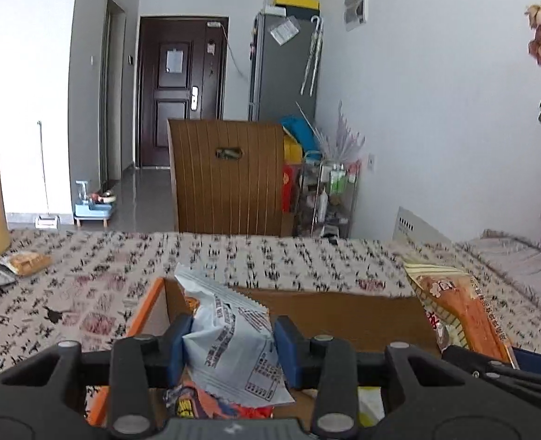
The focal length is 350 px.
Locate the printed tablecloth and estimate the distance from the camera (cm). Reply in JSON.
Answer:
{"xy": [98, 271], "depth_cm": 44.0}

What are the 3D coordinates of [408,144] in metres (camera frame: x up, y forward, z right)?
(0.352, 1.520, 0.648)

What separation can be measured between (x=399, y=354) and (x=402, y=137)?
1663mm

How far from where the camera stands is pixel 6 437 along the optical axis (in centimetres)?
3.9

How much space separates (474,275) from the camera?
0.557 meters

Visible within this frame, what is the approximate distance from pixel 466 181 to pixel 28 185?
9.418ft

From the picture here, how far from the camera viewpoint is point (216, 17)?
403.1 centimetres

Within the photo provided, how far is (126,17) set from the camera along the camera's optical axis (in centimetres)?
332.8

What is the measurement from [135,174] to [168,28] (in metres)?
2.018

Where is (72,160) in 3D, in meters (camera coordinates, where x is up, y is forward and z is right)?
(0.485, 2.394, -1.539)

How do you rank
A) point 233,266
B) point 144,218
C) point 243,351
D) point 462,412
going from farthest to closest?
point 144,218, point 233,266, point 243,351, point 462,412

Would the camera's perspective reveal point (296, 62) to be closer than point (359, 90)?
No

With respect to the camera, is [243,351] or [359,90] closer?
[243,351]

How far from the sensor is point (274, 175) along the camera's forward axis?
118.5cm

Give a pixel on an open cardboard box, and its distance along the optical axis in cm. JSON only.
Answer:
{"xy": [355, 314], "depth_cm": 33.3}

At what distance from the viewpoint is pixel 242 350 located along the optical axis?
118mm

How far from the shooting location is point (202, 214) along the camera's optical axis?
1112 millimetres

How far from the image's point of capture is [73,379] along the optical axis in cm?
7.0

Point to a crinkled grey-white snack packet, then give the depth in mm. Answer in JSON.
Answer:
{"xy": [232, 347], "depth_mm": 117}

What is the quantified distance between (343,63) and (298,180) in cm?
95.2
